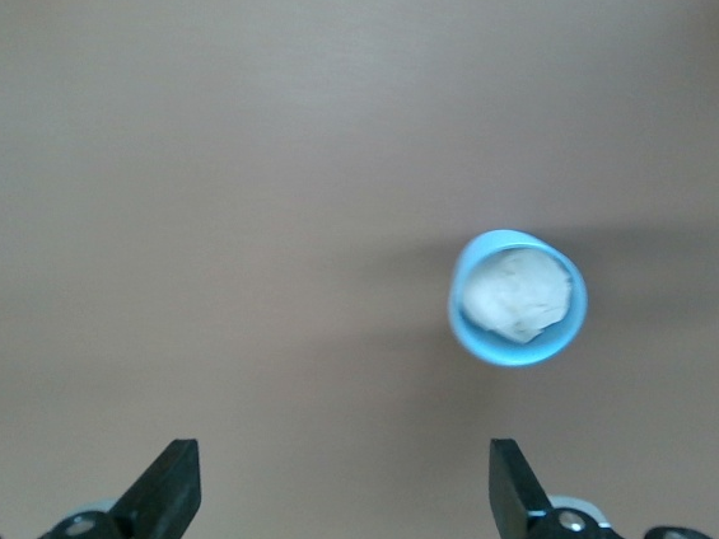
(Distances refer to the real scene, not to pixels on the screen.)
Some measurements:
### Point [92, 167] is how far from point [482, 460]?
roughly 42.1 centimetres

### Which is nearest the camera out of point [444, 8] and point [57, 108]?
The nearer one is point [444, 8].

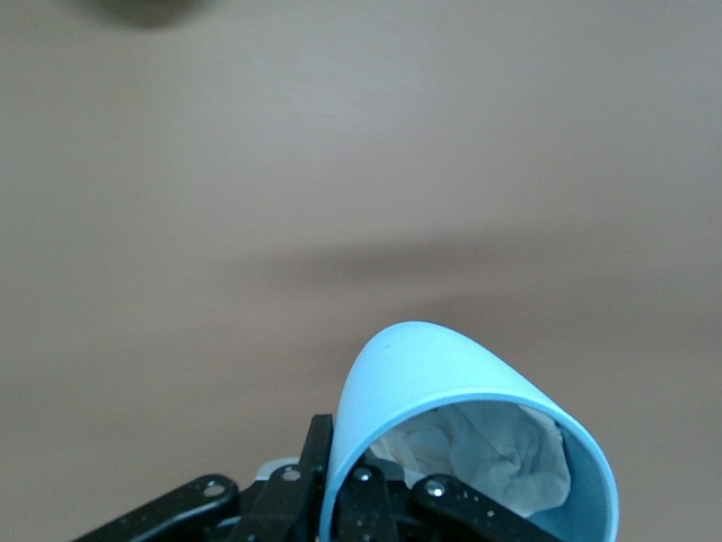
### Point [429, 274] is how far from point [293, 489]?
roughly 23.7 centimetres

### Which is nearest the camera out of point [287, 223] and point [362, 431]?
The nearer one is point [362, 431].

